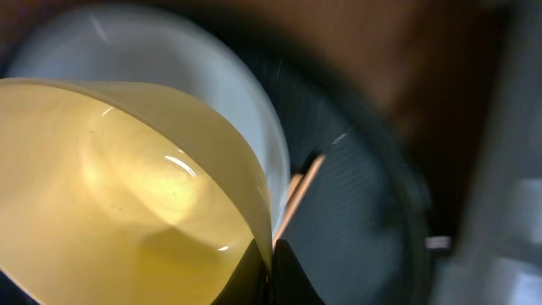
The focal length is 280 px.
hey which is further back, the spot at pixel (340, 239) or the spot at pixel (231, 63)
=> The spot at pixel (340, 239)
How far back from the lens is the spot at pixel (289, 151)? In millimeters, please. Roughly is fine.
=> 179 mm
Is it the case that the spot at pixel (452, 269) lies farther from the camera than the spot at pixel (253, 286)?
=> Yes
